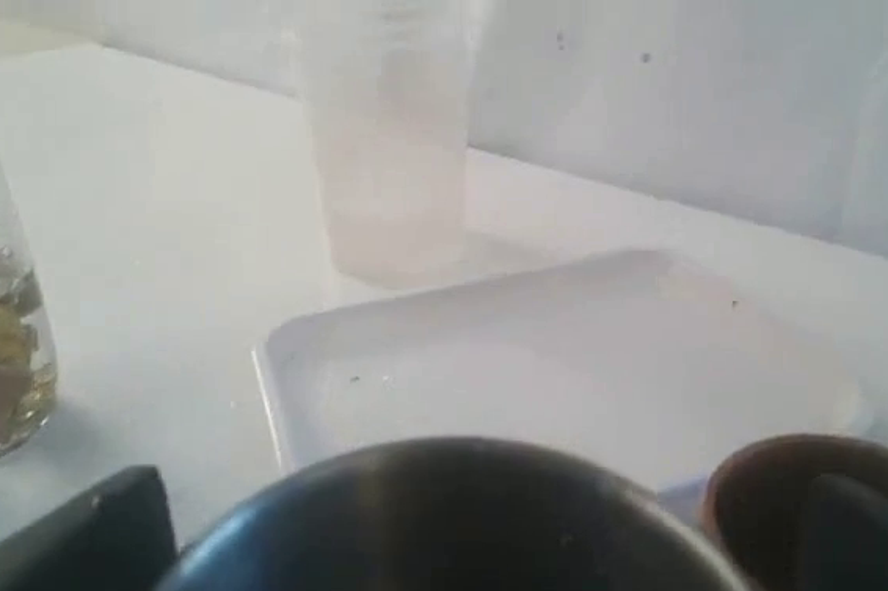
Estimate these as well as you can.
<question>Does the frosted plastic cup at pixel <391, 140> lie closer than 0.15 metres to the tips of the claw?</question>
<answer>No.</answer>
<question>Report the distance the white tray at pixel <578, 362> lies ahead of the fingertips along the gripper's heading. [metres] Reply in plain English.</question>
<answer>About 0.243 metres.</answer>
<question>Should the TCP slide left or right to align with the white tray at pixel <578, 362>? Reply in plain English.</question>
<answer>Right for the white tray at pixel <578, 362>.</answer>
